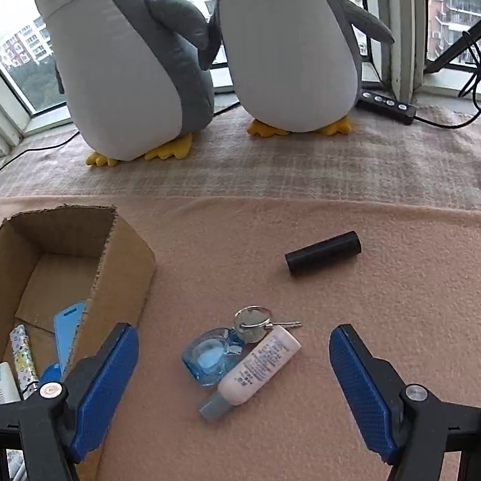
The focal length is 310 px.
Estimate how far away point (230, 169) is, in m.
0.292
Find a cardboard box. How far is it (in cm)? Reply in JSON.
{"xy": [51, 259], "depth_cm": 28.7}
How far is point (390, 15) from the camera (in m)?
0.217
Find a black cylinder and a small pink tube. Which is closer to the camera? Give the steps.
Black cylinder: at (345, 246), depth: about 20.0 cm
Small pink tube: at (241, 384), depth: about 16.7 cm
Comparison: 16.7 < 20.0
Closer to the camera: small pink tube
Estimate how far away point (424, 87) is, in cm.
27.4
